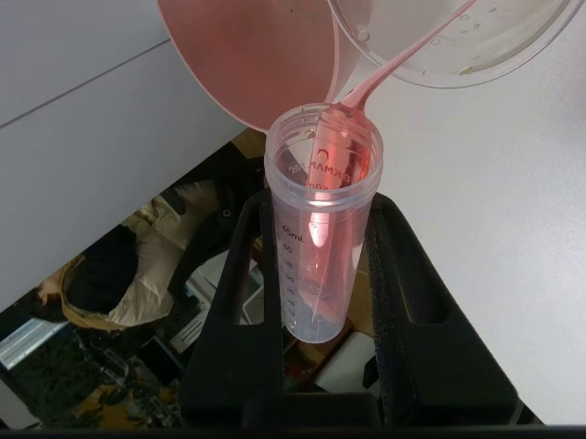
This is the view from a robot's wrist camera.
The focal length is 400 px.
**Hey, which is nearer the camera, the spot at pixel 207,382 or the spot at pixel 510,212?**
spot at pixel 207,382

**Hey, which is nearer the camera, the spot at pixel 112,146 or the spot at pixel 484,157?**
spot at pixel 484,157

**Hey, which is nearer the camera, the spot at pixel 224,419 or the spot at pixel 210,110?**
spot at pixel 224,419

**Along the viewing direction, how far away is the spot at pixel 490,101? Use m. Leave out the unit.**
0.235

